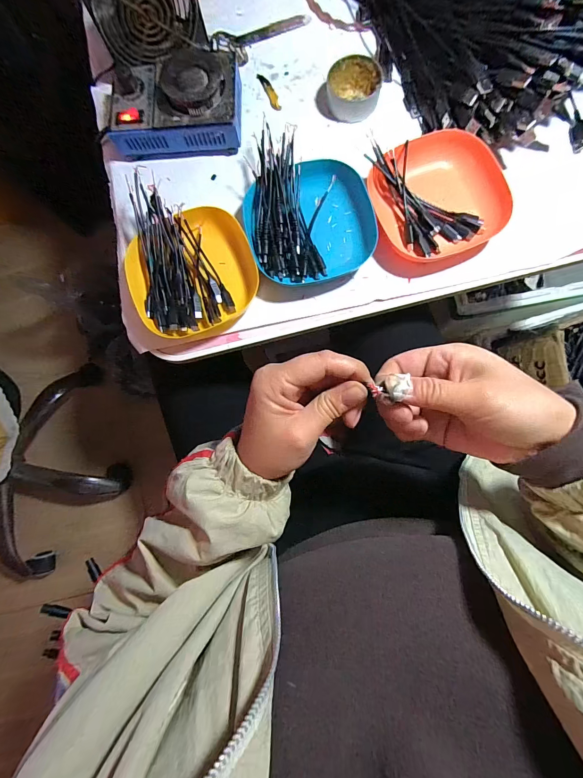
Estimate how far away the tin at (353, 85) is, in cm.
40.7
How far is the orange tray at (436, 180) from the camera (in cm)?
37.3
